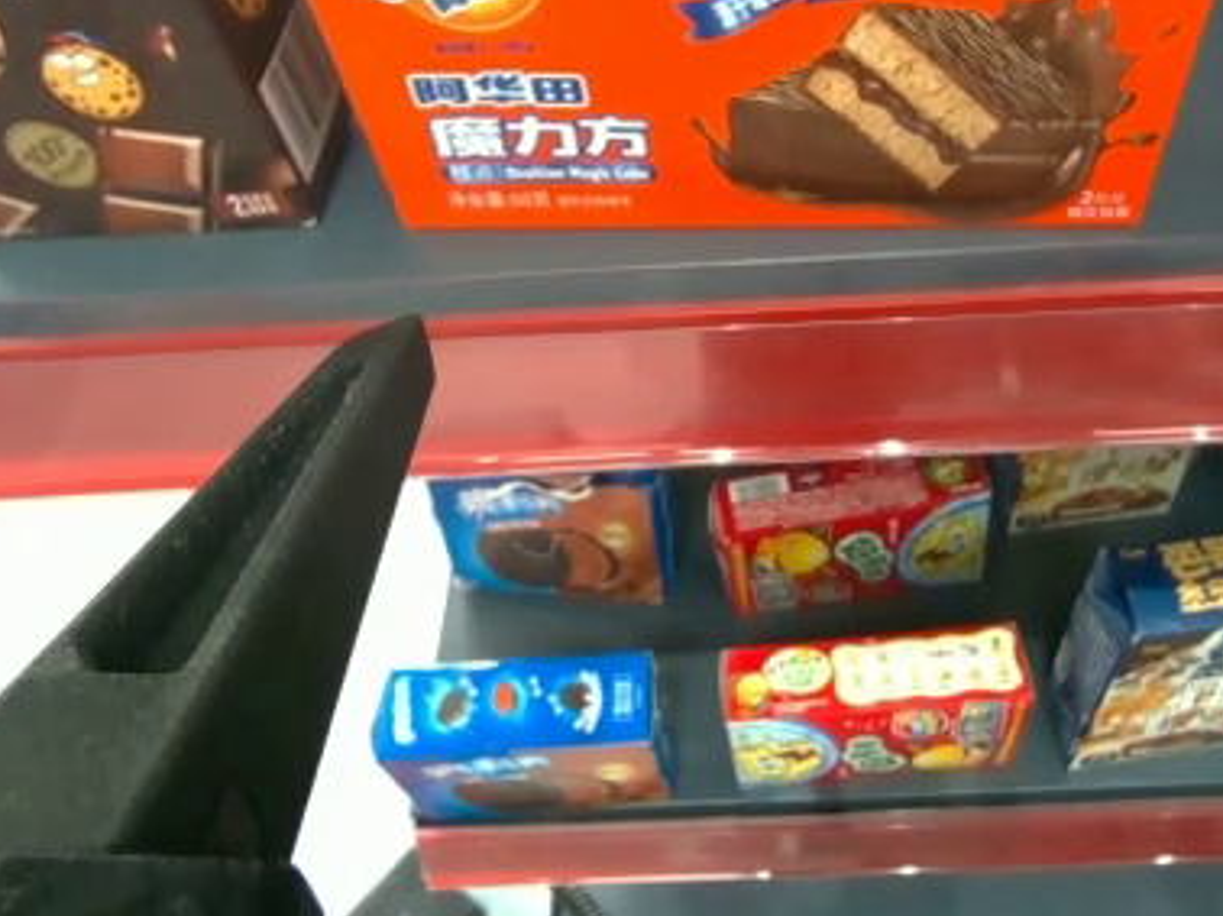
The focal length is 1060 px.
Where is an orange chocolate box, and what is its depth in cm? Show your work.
Pixel: (891, 703)
Edge pixels: (725, 720), (1031, 692)
Size in the image = √((1031 - 725)² + (720 - 692)²) = 307 px
True size ≈ 13.9 cm
Depth = focal length · true size / size in the image = 1060 · 13.9 / 307 = 48.0 cm
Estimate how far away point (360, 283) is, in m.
0.230
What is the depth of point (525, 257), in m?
0.231
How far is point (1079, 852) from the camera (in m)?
0.534
